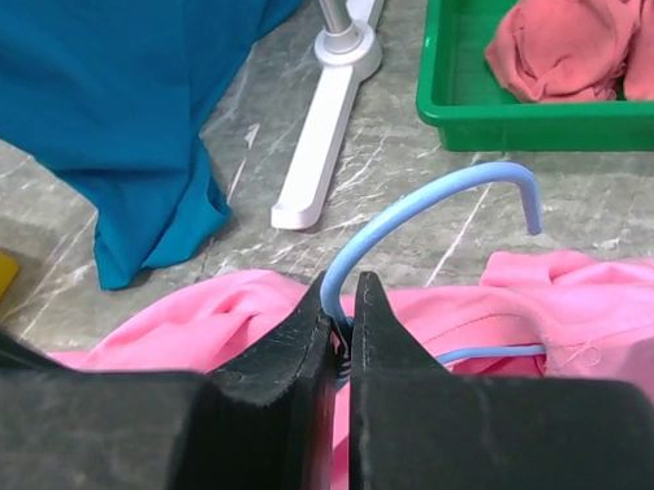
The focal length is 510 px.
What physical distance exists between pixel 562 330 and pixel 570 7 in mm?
288

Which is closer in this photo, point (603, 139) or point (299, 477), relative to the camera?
point (299, 477)

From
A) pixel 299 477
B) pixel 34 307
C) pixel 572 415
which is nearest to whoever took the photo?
pixel 572 415

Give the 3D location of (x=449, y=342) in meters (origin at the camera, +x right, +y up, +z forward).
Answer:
(0.062, -0.049, 0.258)

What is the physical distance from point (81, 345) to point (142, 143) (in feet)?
0.550

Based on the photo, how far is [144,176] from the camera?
0.435m

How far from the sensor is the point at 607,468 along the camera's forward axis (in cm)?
2.9

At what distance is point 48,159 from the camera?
0.376 meters

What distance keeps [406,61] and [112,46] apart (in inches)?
9.66

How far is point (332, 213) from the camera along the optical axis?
1.344ft

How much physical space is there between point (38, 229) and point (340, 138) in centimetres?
29.2

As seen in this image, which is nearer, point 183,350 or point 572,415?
point 572,415

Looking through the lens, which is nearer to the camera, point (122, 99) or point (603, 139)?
point (603, 139)

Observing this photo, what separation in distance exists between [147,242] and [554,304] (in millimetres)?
315

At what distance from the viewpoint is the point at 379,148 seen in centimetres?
42.4

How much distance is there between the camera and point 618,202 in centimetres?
35.0

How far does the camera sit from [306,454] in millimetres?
65

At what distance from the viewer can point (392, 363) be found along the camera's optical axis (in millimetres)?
82

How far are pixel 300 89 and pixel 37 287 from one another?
290 millimetres

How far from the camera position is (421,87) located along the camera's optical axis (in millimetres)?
360

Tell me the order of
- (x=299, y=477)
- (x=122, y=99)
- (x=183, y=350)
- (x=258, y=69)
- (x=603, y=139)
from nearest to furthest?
(x=299, y=477)
(x=183, y=350)
(x=603, y=139)
(x=122, y=99)
(x=258, y=69)

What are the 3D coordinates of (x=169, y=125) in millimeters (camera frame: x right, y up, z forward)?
(-136, 104, 450)

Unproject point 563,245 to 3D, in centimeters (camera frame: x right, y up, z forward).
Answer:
(16.7, 0.0, 34.8)
